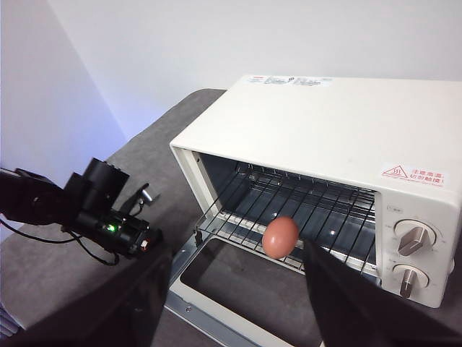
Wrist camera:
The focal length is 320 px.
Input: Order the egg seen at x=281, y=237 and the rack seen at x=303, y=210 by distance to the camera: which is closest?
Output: egg
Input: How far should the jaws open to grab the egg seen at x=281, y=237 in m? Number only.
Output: 0.045
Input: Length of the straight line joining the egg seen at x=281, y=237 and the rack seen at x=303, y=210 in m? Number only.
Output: 0.119
